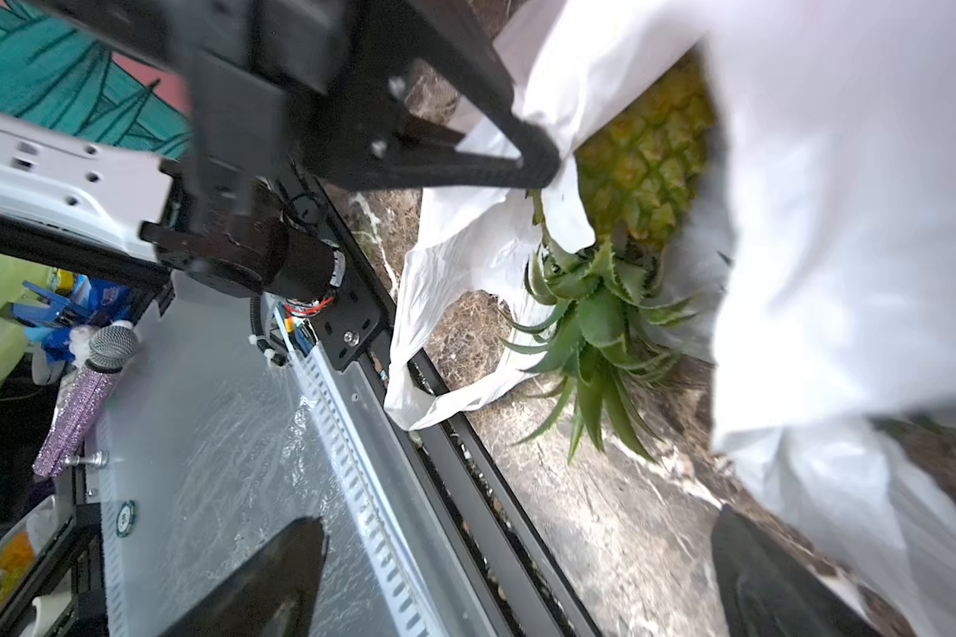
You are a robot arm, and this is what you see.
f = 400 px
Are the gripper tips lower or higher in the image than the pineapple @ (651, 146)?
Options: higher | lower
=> lower
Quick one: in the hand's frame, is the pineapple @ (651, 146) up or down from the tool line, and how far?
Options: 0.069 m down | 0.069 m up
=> 0.069 m up
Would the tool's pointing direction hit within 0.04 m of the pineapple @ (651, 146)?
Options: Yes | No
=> No
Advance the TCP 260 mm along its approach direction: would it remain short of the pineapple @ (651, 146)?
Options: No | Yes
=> No
